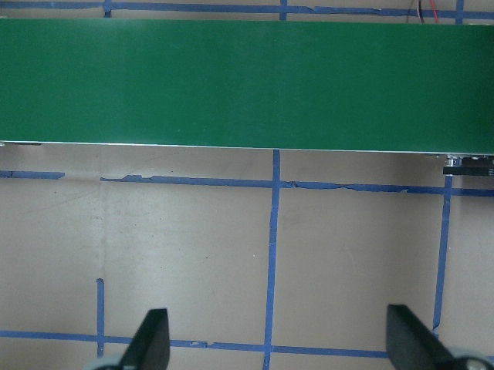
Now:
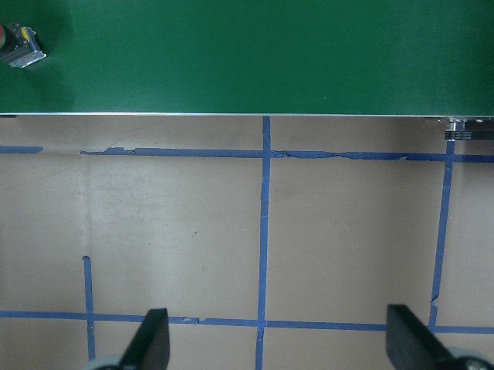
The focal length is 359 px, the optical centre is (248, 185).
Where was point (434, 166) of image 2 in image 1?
[433, 198]
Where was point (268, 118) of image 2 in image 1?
[278, 151]
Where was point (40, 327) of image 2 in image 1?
[51, 348]
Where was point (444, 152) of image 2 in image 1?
[442, 185]
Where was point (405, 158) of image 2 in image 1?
[406, 190]
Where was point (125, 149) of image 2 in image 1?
[142, 176]
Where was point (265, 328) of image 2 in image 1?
[272, 354]
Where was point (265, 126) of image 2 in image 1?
[275, 158]
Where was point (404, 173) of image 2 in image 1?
[405, 204]
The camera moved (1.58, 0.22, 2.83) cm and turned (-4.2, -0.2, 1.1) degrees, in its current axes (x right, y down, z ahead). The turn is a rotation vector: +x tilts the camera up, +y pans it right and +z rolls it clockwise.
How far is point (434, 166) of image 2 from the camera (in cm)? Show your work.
In image 1: (433, 198)
Lens distortion: small
Corrected for the turn = (433, 198) rotated by (4.2, 0.2, -1.1) degrees = (435, 168)
Parallax in y = 168 - 166 = 2 px, too small to triangulate
Depth ≈ 46.8 cm
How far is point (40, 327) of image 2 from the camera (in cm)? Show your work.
In image 1: (51, 348)
Lens distortion: small
Corrected for the turn = (51, 348) rotated by (4.2, 0.2, -1.1) degrees = (61, 321)
Parallax in x = 61 - 40 = 21 px
Pixels from centre = 61 - 248 = -187 px
Depth = (focal length × move right - pixels from centre × move ahead) / parallax = (359 × 1.58 - (-187) × 2.83) / 21 = (567.22 - (-529.21)) / 21 = 1096.43 / 21 = 52.2 cm
